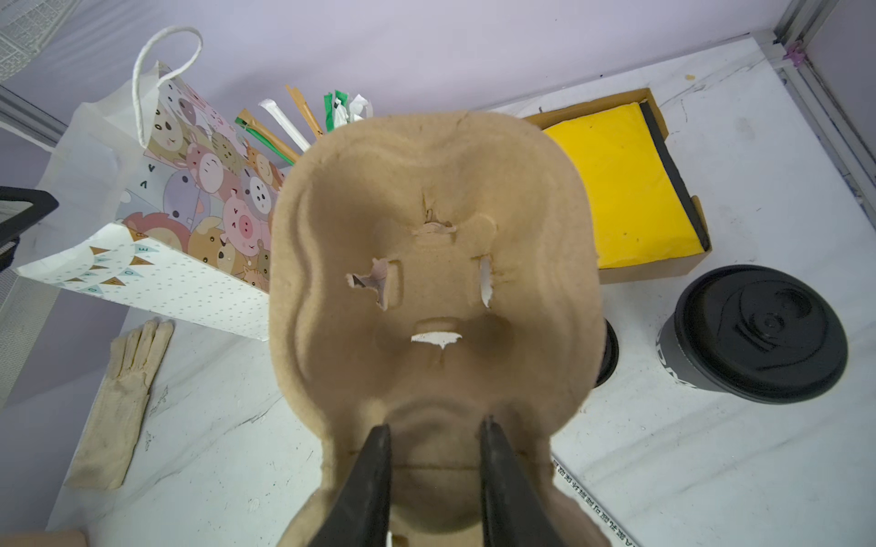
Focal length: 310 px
**Determine if the end effector, advanced 21 cm along its pointing direction, would still be short of the takeout coffee near <758, 332>. Write 1 for yes and 0 for no.**
0

**Should the end effector go left or right so it's aligned with the takeout coffee near <758, 332>?**
right

